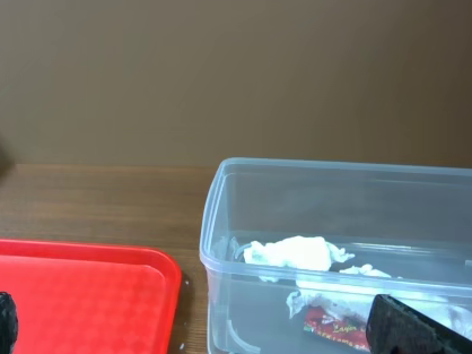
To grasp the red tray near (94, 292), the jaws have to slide left.
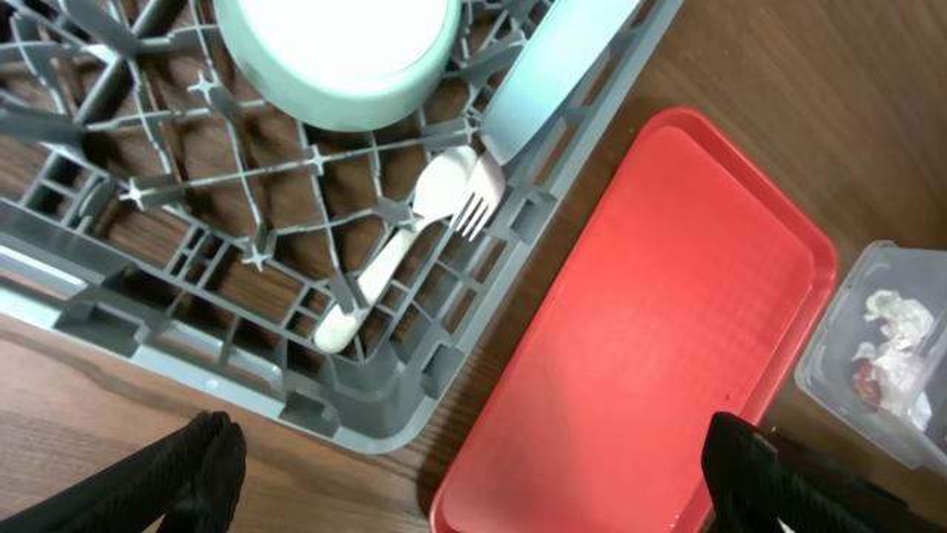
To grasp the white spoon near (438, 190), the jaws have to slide left.
